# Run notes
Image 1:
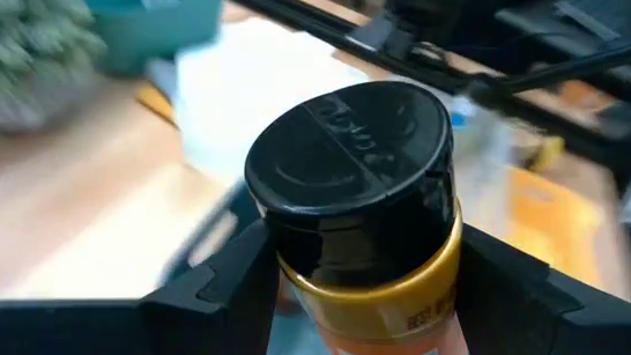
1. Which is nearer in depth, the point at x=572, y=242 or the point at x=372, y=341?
Going with the point at x=372, y=341.
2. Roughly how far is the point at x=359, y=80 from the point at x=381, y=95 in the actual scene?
I'd say 0.481 meters.
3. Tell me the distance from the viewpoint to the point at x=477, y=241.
About 0.088 meters.
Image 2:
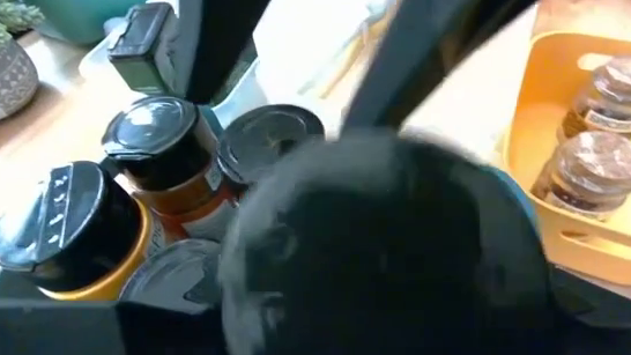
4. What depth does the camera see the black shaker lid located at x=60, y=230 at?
Estimated at 0.124 meters.
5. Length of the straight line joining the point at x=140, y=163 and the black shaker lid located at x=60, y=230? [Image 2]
About 0.039 meters apart.
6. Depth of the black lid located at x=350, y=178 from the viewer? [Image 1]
0.072 meters or so.
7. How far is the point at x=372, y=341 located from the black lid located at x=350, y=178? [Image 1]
Just about 0.042 meters.
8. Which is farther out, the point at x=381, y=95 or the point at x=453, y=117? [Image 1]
I'd go with the point at x=453, y=117.
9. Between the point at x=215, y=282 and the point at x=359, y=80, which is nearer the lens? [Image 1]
The point at x=215, y=282 is closest.
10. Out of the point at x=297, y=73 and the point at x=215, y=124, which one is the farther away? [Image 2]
It's the point at x=297, y=73.
